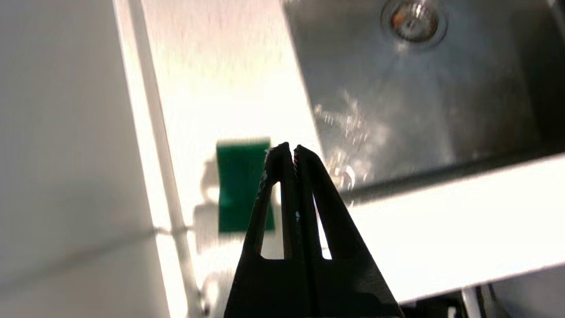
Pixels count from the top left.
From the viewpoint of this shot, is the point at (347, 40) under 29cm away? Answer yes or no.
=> no
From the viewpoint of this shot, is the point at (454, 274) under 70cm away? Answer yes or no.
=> yes
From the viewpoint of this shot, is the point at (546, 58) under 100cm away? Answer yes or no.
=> yes
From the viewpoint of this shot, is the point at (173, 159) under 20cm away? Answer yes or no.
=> no
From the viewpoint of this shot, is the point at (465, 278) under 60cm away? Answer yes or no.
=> yes
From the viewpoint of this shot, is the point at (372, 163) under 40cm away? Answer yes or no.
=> no
